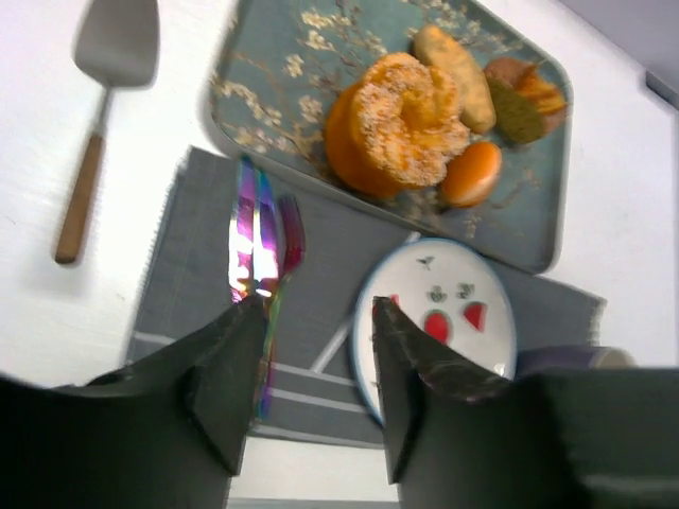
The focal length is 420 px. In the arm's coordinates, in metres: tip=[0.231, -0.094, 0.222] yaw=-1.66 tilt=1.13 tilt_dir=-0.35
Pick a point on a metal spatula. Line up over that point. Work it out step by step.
Metal spatula: pixel (117, 47)
Spot straight below the gripper: (197, 320)
Offset right in the picture ≈ -0.076 m
Offset up in the picture ≈ 0.215 m
Picture right, in the arm's axes = (cos(yaw), sin(yaw)) = (cos(-1.66), sin(-1.66)) = (-0.089, -0.996)
Picture up, in the arm's axes = (-sin(yaw), cos(yaw)) = (0.996, -0.089)
Move = offset right × picture right + offset up × picture up = -0.076 × (-0.089, -0.996) + 0.215 × (0.996, -0.089) = (0.221, 0.057) m
New position = tip + move = (0.231, -0.094) + (0.221, 0.057) = (0.452, -0.037) m
Length of the move = √(0.221² + 0.057²) = 0.228 m
Lined up already (within 0.02 m)? 0.228 ≥ 0.02, so no
